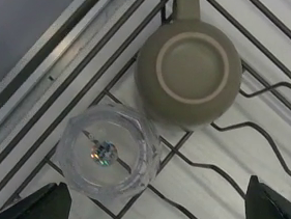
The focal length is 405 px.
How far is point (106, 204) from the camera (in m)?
0.292
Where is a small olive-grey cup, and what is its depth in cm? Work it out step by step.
Location: (190, 75)
Endpoints: (159, 28), (216, 118)
Size in the image = √((216 - 159)² + (118 - 28)²) = 107 px
True size ≈ 5.9 cm
Depth = focal length × true size / size in the image = 405 × 5.9 / 107 = 22.3 cm
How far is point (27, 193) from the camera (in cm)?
28.7
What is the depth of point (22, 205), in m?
0.114
